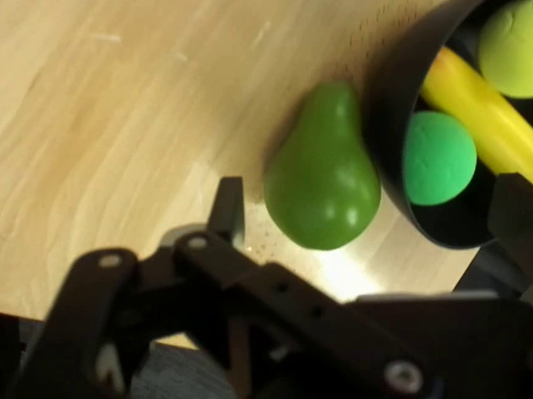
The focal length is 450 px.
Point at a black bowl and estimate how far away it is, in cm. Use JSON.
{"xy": [452, 222], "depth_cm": 30.0}
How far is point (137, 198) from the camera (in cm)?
24.1
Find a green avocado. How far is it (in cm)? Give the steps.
Pixel: (321, 183)
Edge pixels: (301, 112), (336, 247)
Span in pixels = sqrt((336 - 301)**2 + (247 - 112)**2) = 139 px
Actual span ~ 8.0 cm
Distance = focal length * actual span / span in pixels = 450 * 8.0 / 139 = 25.9 cm
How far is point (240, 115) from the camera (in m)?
0.254
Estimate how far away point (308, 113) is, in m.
0.259
